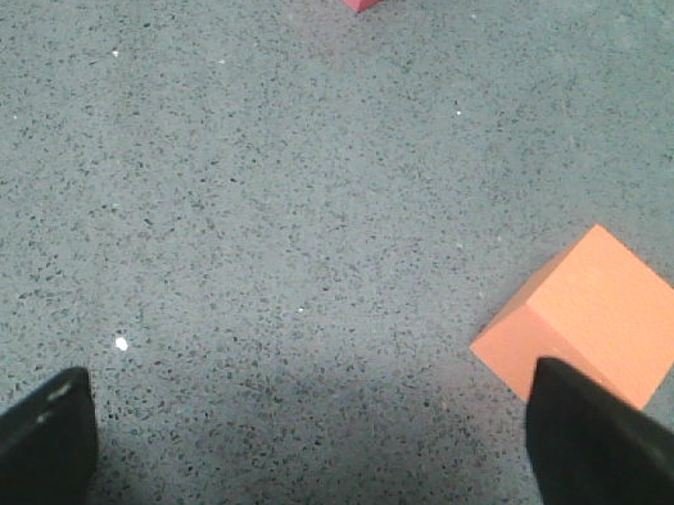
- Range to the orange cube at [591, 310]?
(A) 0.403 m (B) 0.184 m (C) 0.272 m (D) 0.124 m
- C
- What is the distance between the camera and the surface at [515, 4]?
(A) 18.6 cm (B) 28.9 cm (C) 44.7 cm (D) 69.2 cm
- C
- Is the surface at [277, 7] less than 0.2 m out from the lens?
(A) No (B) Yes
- A
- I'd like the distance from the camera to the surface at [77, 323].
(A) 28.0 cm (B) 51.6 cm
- A
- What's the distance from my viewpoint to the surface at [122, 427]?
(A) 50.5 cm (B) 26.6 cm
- B
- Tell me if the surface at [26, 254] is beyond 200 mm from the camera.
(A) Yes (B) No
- A
